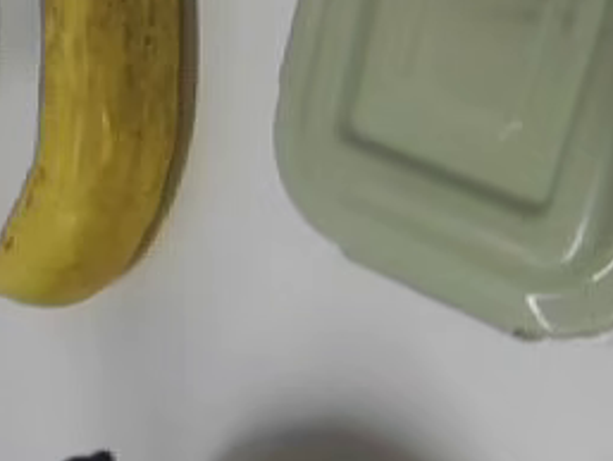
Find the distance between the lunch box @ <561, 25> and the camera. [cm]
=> About 21.5 cm
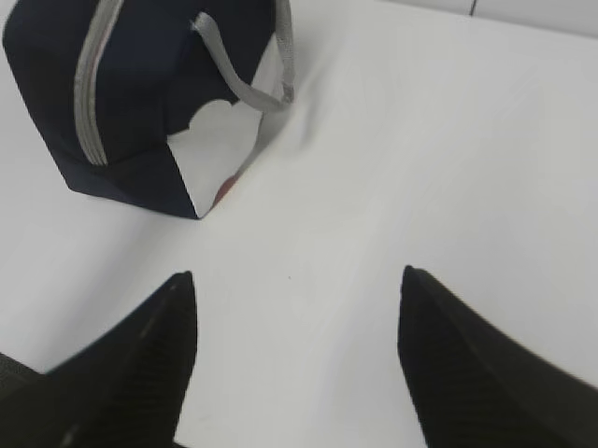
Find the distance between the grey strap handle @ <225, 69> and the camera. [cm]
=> About 33.9 cm
